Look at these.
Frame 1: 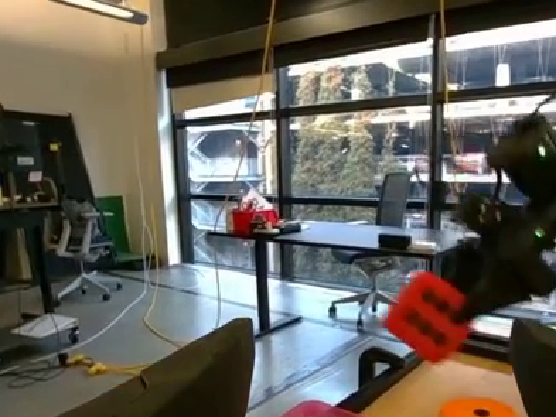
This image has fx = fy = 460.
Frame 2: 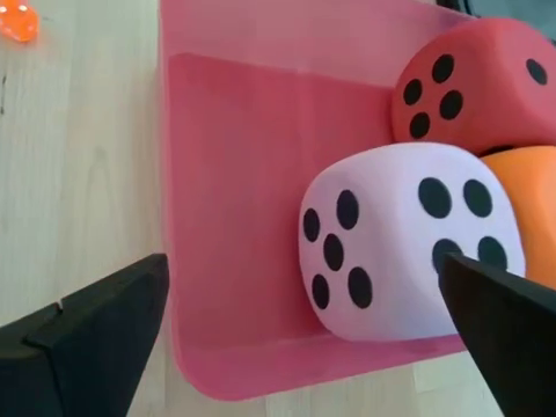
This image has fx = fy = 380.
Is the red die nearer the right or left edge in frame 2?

Right.

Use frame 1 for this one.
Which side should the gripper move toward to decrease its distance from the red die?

Right.

